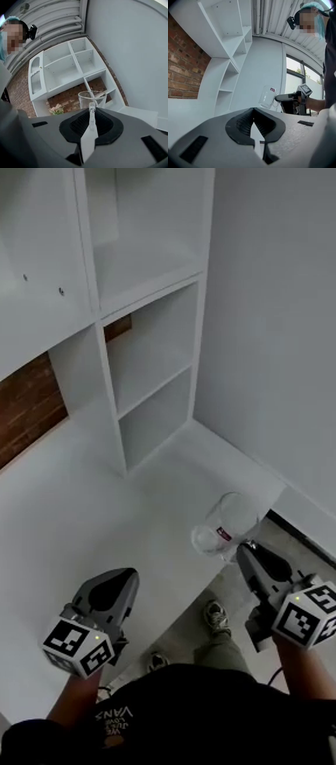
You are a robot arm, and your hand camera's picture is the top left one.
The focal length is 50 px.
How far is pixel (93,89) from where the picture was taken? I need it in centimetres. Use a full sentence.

The z-distance from the camera to pixel (93,89) is 78.7 cm.

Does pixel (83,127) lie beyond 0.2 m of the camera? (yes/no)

no

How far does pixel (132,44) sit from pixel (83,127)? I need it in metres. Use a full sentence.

Measured in 3D, the distance from pixel (83,127) to pixel (132,44) is 0.785 m.

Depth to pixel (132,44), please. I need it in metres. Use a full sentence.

The camera is separated from pixel (132,44) by 0.300 m.

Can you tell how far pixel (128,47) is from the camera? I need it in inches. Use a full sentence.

The depth of pixel (128,47) is 14.5 in.

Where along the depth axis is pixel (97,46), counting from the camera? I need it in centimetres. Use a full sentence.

Pixel (97,46) is at a depth of 93.9 cm.

